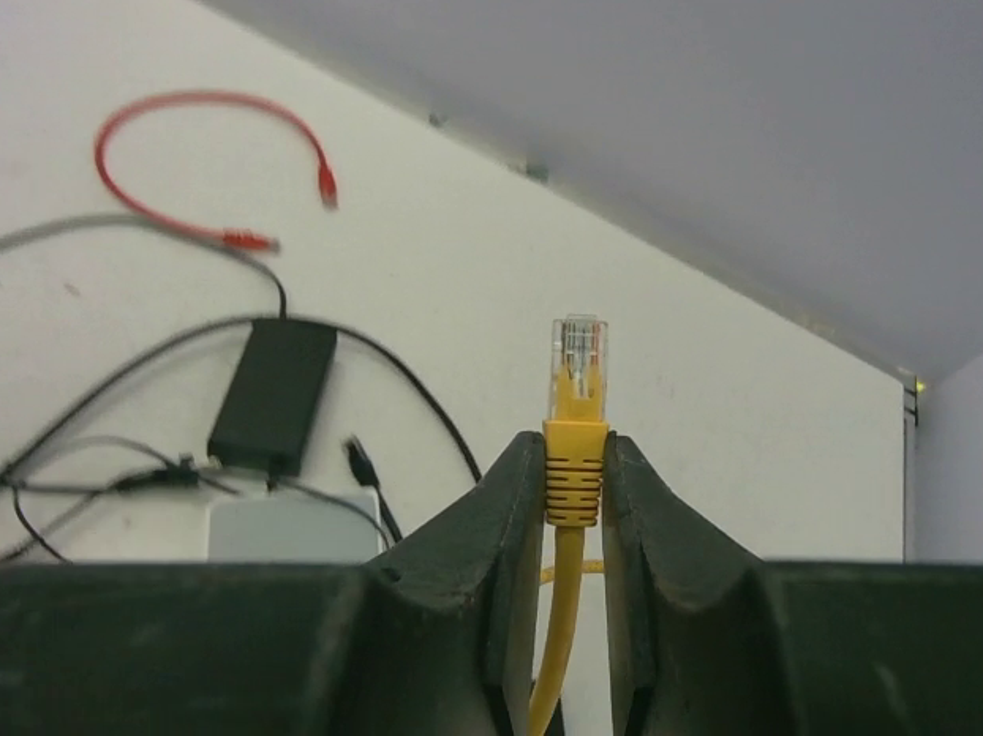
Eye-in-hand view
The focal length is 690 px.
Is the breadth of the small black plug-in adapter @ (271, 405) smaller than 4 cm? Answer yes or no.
no
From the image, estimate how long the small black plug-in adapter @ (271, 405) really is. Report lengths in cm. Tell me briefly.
A ruler laid along the small black plug-in adapter @ (271, 405) would read about 11.2 cm.
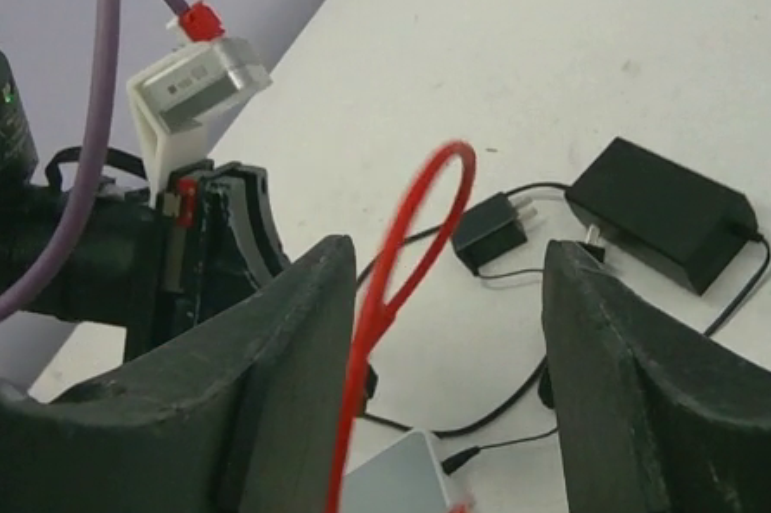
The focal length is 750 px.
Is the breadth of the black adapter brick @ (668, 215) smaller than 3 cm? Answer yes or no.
no
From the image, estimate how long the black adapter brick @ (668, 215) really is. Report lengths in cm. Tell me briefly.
A ruler laid along the black adapter brick @ (668, 215) would read about 10.9 cm.
